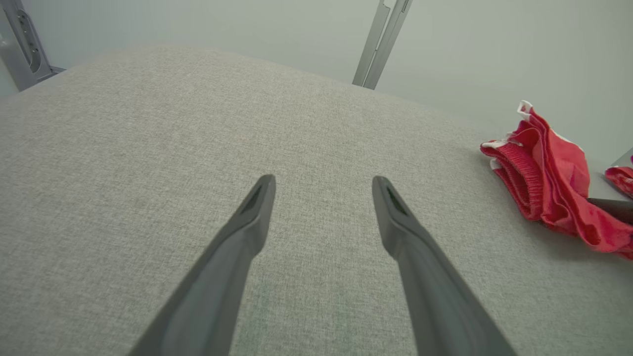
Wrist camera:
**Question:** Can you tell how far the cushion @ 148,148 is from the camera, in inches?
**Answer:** About 7.9 inches

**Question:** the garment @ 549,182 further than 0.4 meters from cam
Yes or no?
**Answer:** No

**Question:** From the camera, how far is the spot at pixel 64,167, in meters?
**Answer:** About 0.172 meters

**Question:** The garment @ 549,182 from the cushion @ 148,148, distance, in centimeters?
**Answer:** About 36.8 centimeters

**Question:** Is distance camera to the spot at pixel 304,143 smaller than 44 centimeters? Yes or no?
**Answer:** Yes

